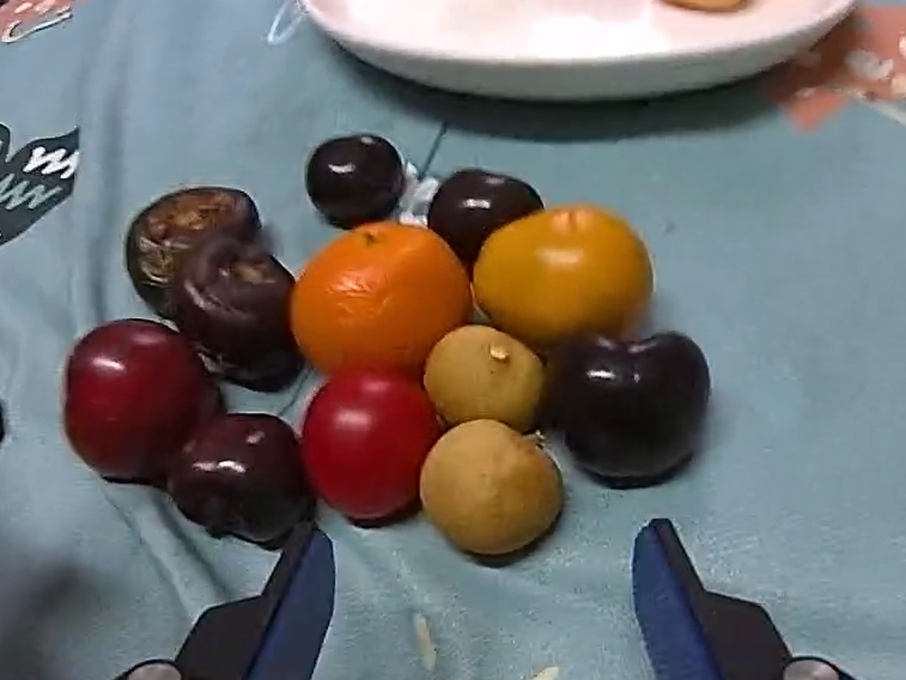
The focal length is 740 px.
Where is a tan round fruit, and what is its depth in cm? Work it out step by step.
Position in the image: (492, 486)
Edge pixels: (440, 438), (539, 537)
Span in pixels = √((539 − 440)² + (537 − 438)²) = 140 px
Actual span ≈ 2.8 cm
Distance = focal length × actual span ÷ span in pixels = 740 × 2.8 ÷ 140 = 14.8 cm
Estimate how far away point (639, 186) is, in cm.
22.2
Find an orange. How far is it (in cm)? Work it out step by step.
Position in the image: (385, 291)
Edge pixels: (292, 294), (472, 301)
Span in pixels = √((472 − 292)² + (301 − 294)²) = 180 px
Actual span ≈ 4.4 cm
Distance = focal length × actual span ÷ span in pixels = 740 × 4.4 ÷ 180 = 18.1 cm
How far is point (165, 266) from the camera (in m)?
0.203
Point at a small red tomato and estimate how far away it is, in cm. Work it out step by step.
Position in the image: (372, 426)
Edge pixels: (341, 512), (391, 372)
Span in pixels = √((391 − 341)² + (512 − 372)²) = 149 px
Actual span ≈ 3.2 cm
Distance = focal length × actual span ÷ span in pixels = 740 × 3.2 ÷ 149 = 15.9 cm
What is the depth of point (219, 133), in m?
0.283
